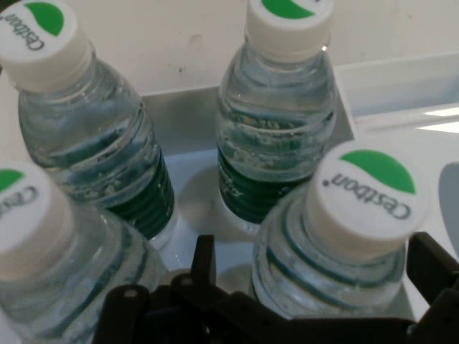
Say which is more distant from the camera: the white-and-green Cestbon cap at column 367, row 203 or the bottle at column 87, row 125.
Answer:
the bottle
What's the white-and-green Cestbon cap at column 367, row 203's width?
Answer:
3 cm
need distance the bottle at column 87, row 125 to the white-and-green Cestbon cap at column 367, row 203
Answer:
12 cm
